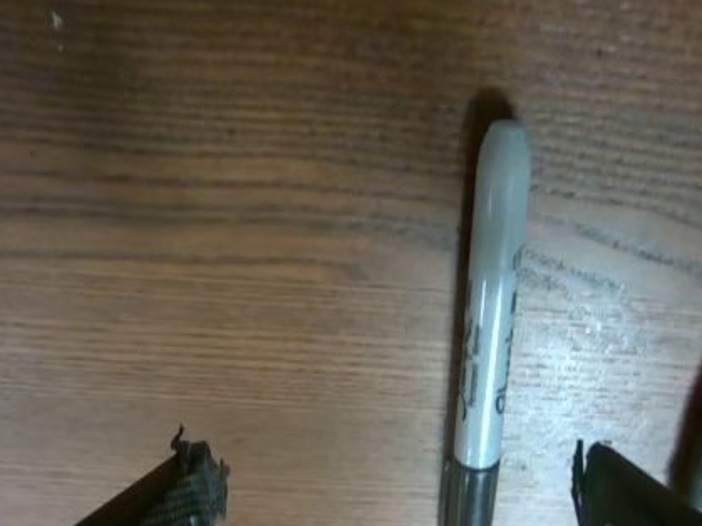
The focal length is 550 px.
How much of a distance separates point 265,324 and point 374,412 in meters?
0.04

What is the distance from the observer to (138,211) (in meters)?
0.13

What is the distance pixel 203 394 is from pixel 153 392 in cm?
1.3

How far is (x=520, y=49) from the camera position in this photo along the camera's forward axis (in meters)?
0.10

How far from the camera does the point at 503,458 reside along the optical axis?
6.01 inches

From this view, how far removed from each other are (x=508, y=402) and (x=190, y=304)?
8.7 centimetres

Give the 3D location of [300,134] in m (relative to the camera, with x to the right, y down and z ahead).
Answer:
(-0.010, -0.027, 0.116)

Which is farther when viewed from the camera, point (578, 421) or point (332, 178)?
point (578, 421)

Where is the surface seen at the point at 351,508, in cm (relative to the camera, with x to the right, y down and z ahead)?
(0.0, 7.5, 16.5)

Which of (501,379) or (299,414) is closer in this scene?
(501,379)

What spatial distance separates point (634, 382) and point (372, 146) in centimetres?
9.3

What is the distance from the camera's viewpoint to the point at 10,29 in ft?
0.37

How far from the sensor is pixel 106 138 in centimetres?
12.0

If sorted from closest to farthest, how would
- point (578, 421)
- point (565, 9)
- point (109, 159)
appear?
point (565, 9)
point (109, 159)
point (578, 421)

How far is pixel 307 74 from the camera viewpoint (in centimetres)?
11.1

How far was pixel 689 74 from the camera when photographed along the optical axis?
0.10 meters

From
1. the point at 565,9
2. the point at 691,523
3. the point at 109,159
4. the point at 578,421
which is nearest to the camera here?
the point at 691,523

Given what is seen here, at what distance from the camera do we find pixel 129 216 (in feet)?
0.42

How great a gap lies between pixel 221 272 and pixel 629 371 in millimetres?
107

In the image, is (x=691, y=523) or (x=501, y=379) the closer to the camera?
(x=691, y=523)

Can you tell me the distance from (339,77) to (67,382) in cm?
10.8

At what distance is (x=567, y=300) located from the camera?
0.13 meters

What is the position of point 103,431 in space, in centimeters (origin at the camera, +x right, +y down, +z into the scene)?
(-6.9, 4.7, 15.7)
